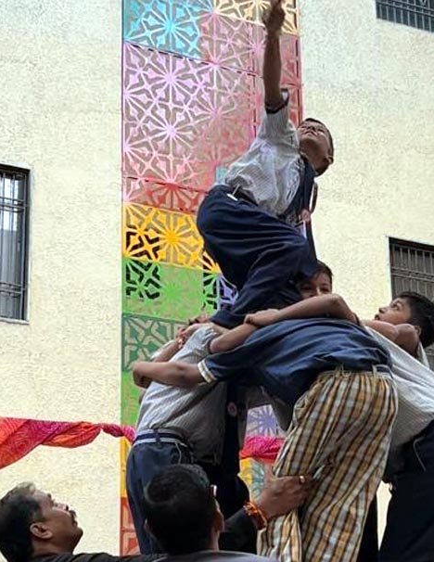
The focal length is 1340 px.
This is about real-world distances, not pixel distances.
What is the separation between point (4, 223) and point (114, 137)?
1.19 metres

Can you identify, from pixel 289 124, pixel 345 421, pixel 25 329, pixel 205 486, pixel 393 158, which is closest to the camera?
pixel 205 486

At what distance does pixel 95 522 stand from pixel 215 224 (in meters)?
5.43

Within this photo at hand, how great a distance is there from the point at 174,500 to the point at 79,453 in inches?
267

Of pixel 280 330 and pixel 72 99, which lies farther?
pixel 72 99

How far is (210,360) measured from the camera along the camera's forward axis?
4.53 meters

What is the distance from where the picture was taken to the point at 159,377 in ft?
15.2

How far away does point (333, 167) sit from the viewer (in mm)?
11902

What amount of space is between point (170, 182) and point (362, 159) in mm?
1979

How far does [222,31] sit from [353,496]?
8.12 metres

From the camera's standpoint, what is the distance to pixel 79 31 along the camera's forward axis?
37.0 ft

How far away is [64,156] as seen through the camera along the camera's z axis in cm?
1085

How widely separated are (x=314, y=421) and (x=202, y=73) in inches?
306

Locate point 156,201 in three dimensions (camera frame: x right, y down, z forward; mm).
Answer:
(-492, -641, 10980)

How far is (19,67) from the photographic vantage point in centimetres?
1095

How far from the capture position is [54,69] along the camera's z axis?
11.1m

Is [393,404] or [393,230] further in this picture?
[393,230]

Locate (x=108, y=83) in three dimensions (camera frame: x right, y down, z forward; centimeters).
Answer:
(-89, -162, 1123)

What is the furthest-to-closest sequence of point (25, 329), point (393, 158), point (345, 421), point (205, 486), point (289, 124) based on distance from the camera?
point (393, 158) > point (25, 329) > point (289, 124) > point (345, 421) > point (205, 486)

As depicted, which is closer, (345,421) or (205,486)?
(205,486)

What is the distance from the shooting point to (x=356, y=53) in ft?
40.9

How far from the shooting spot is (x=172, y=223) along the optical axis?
11.0 metres

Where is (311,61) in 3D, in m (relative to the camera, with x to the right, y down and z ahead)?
(0.85, -1.98, 12.27)
